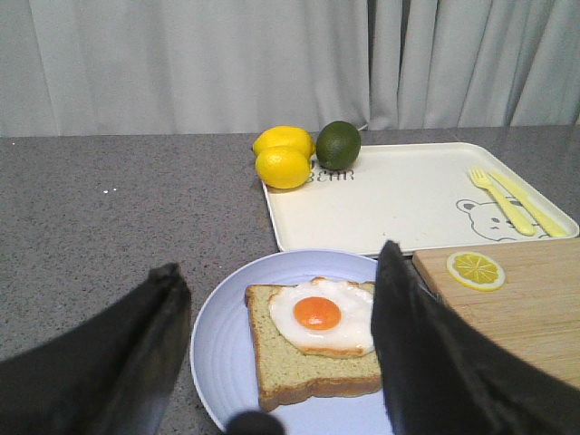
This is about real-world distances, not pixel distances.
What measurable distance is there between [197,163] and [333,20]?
31.0 centimetres

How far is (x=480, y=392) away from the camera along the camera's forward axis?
2.76 inches

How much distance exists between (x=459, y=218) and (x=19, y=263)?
51.5 cm

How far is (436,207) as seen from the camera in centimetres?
59.6

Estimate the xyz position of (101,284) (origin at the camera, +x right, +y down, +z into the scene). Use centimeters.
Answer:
(-19.1, 8.7, 45.1)

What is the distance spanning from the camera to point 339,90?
774mm

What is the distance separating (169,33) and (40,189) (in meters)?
0.292

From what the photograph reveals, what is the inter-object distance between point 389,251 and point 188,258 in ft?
1.323

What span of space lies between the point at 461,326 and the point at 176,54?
2.263 ft

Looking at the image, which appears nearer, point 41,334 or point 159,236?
point 41,334

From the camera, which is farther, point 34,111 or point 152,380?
point 34,111

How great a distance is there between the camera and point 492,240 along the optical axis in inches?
21.19

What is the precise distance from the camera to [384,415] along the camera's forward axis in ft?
1.120

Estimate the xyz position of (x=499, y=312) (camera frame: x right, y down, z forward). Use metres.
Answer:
(0.196, 0.107, 0.420)

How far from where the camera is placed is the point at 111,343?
7.5 cm

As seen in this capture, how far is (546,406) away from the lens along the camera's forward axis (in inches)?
2.51

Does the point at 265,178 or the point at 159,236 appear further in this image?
the point at 265,178

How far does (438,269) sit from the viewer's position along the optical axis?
465 mm

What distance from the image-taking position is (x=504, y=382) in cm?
6.9

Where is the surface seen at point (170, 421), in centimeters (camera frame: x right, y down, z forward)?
(-8.9, 16.6, 33.2)

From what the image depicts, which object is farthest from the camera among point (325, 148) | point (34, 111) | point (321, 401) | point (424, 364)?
point (34, 111)

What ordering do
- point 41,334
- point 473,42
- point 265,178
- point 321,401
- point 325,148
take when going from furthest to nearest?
1. point 473,42
2. point 325,148
3. point 265,178
4. point 41,334
5. point 321,401

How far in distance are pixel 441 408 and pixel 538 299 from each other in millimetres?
420
